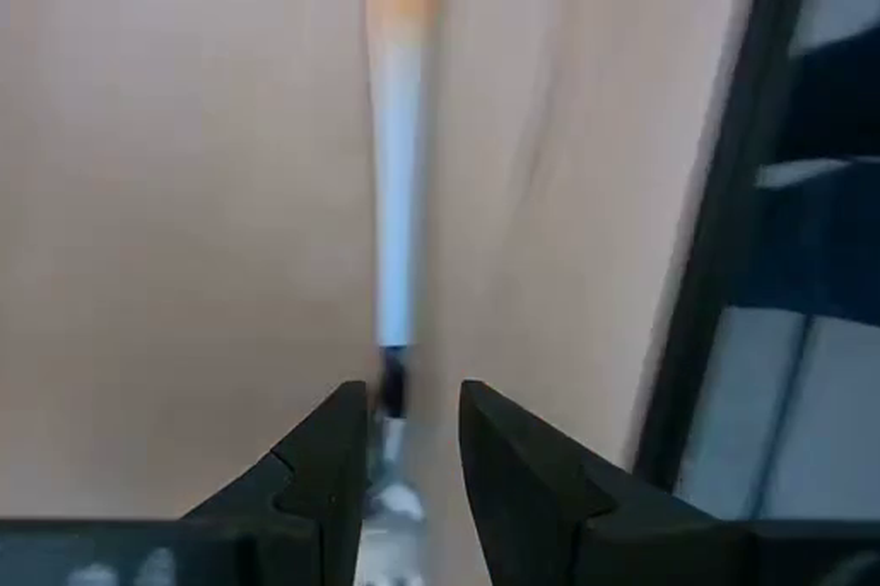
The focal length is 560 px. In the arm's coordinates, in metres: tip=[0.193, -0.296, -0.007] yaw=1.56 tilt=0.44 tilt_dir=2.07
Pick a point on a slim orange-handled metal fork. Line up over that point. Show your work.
Slim orange-handled metal fork: pixel (395, 257)
Spot straight below the gripper: (397, 394)
Error right in the picture ≈ 0.000 m
Error up in the picture ≈ 0.029 m
Picture right, in the arm's axes = (cos(yaw), sin(yaw)) = (cos(1.56), sin(1.56)) = (0.011, 1.000)
Picture up, in the arm's axes = (-sin(yaw), cos(yaw)) = (-1.000, 0.011)
Move = error right · picture right + error up · picture up = 0.000 · (0.011, 1.000) + 0.029 · (-1.000, 0.011) = (-0.029, 0.000) m
Target = tip + move = (0.193, -0.296) + (-0.029, 0.000) = (0.164, -0.296) m
Length of the move = √((-0.029)² + 0.000²) = 0.029 m
Lined up before the move (within 0.02 m)? 0.029 ≥ 0.02, so no
